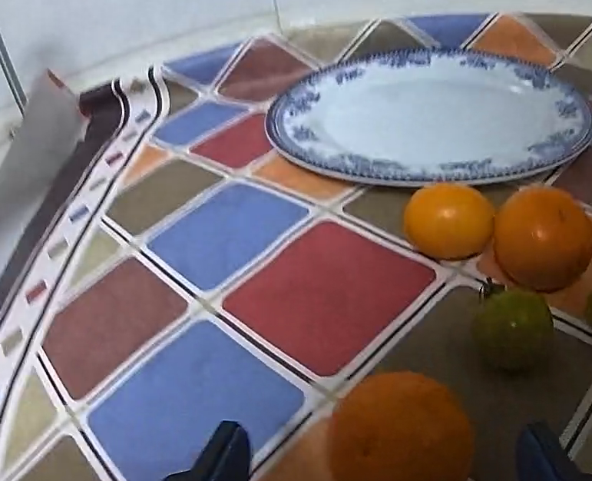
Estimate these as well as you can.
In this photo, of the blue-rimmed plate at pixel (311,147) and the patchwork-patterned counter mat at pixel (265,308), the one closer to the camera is the patchwork-patterned counter mat.
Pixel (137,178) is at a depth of 32.3 centimeters.
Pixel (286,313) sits 19.0 centimeters from the camera.
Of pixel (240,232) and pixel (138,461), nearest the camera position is pixel (138,461).
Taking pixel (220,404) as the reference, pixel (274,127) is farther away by 13.8 centimeters.
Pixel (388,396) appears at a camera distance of 11.4 centimeters.
